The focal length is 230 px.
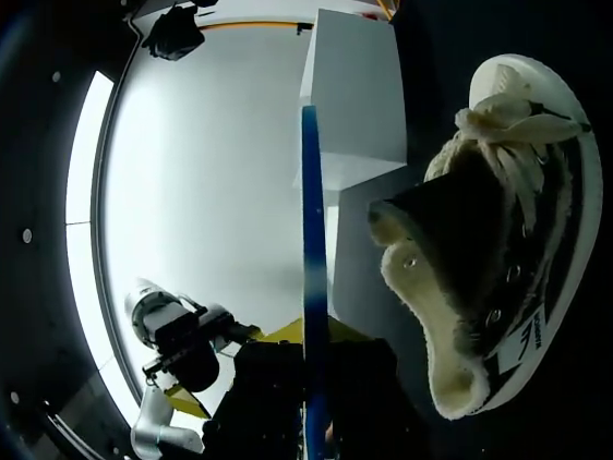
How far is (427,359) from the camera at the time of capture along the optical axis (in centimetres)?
20.9

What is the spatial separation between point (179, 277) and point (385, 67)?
167.0cm

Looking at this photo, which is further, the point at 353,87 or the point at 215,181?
the point at 215,181

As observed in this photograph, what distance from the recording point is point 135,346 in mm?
1404

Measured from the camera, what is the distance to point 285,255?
151.8cm

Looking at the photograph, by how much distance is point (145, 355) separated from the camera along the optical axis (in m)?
1.41

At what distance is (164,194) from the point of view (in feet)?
4.57

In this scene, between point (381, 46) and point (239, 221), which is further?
point (239, 221)

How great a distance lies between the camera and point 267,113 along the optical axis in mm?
1423

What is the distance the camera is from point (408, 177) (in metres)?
0.29

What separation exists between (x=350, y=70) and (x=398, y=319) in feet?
1.21

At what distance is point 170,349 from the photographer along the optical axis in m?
0.20

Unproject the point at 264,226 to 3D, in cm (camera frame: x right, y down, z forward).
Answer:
(-27.3, -2.6, 148.6)

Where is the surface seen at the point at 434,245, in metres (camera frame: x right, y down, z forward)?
(0.042, 0.005, 0.067)

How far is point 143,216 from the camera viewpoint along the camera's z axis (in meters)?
1.39

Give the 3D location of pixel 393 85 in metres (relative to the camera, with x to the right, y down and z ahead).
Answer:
(0.128, -0.221, 0.282)

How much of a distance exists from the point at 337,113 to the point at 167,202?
151.7 cm

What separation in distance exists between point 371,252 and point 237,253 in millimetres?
1215

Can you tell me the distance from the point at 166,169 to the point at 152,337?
1.53 m

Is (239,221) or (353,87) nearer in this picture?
(353,87)

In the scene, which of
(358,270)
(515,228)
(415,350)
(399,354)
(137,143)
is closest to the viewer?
(515,228)

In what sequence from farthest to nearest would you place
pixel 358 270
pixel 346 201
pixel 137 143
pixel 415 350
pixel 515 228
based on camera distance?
1. pixel 137 143
2. pixel 346 201
3. pixel 358 270
4. pixel 415 350
5. pixel 515 228

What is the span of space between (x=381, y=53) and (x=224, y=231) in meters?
1.39
